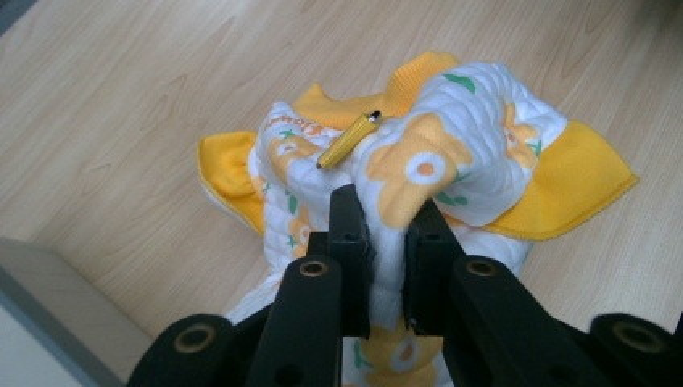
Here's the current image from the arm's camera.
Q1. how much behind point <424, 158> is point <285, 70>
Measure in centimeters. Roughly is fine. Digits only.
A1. 20

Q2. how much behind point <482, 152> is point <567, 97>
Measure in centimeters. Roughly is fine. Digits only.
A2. 17

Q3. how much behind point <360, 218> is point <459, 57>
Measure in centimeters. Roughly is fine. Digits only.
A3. 20

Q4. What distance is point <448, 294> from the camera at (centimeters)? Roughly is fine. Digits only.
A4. 8

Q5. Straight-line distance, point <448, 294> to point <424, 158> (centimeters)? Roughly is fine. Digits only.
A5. 3

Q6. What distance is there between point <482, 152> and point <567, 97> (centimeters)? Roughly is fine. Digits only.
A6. 23

